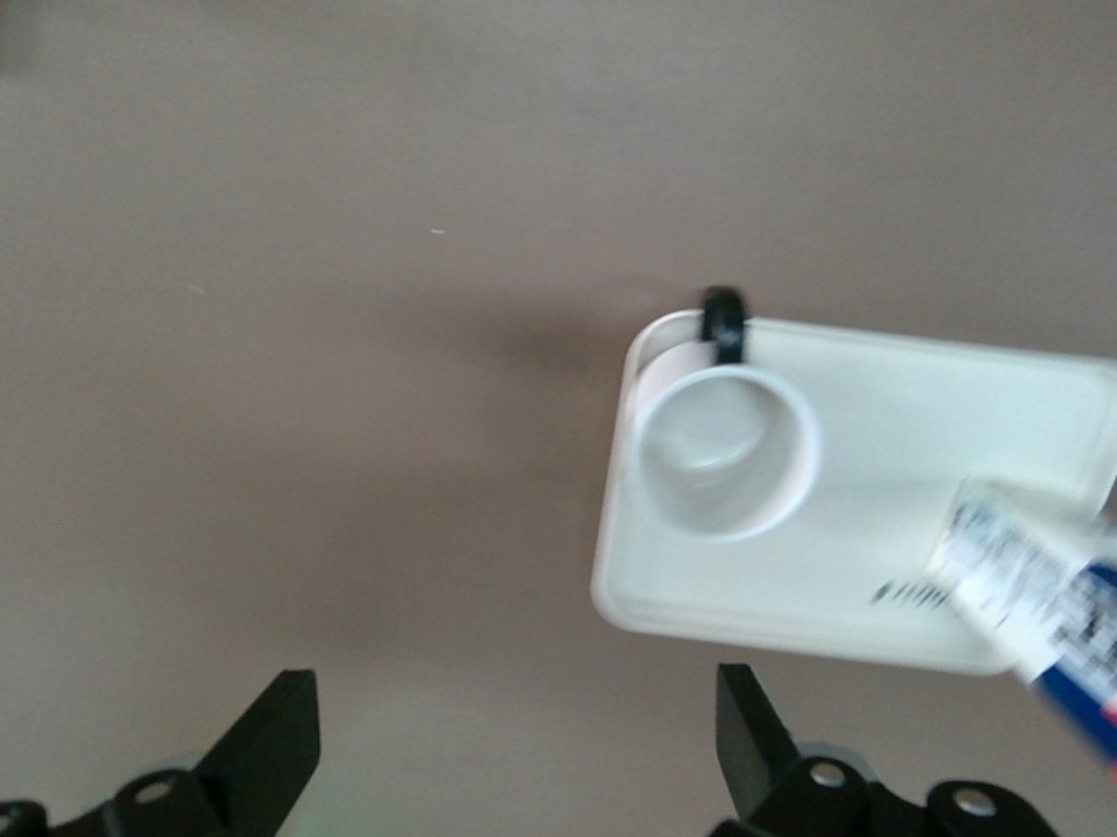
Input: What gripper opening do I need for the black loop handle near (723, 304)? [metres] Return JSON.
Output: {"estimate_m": 0.021}
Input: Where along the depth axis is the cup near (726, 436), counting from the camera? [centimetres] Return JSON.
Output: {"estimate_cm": 42.1}
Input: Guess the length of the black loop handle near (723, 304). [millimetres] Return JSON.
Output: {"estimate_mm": 40}
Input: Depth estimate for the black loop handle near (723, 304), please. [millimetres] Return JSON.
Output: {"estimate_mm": 337}
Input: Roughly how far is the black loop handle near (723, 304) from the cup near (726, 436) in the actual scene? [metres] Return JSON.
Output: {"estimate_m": 0.110}
